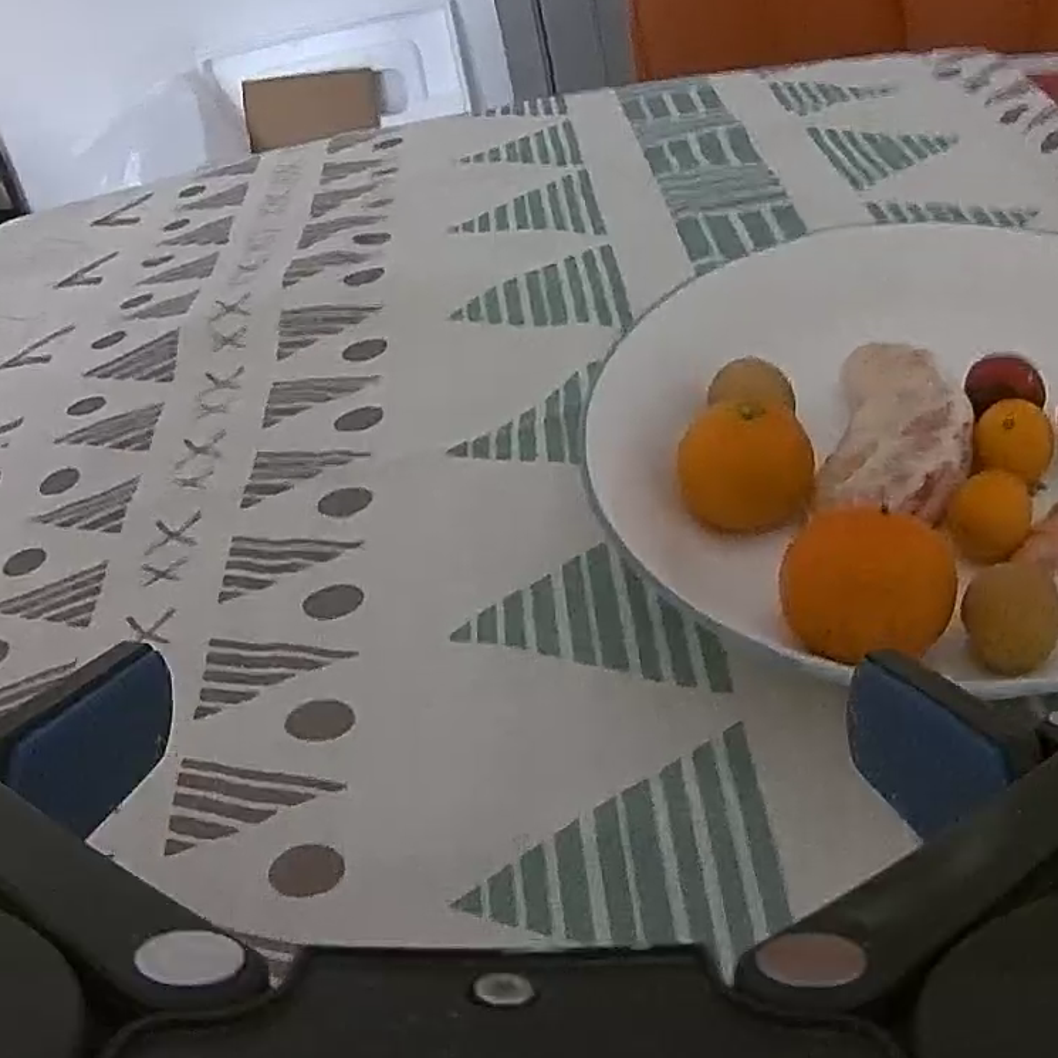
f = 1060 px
the smaller orange fruit at column 744, row 457 breadth	3.9 cm
camera-nearest of the smaller orange fruit at column 744, row 457 and the white plate	the smaller orange fruit
